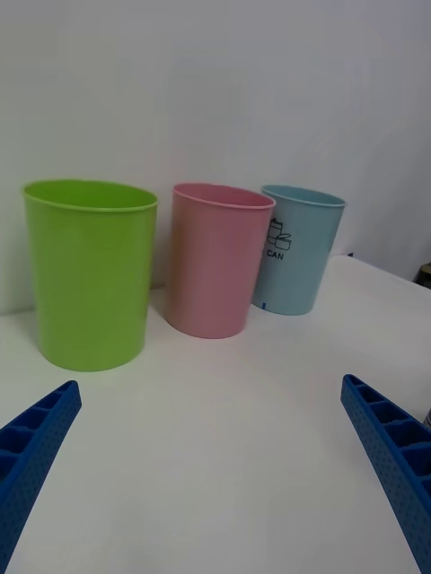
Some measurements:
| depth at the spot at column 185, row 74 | 21 inches |
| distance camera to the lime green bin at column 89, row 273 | 16 inches |
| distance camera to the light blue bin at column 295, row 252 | 24 inches |
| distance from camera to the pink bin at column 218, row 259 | 19 inches |
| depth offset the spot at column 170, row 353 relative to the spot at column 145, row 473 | 7 inches |
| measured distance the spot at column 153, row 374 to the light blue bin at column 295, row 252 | 12 inches |
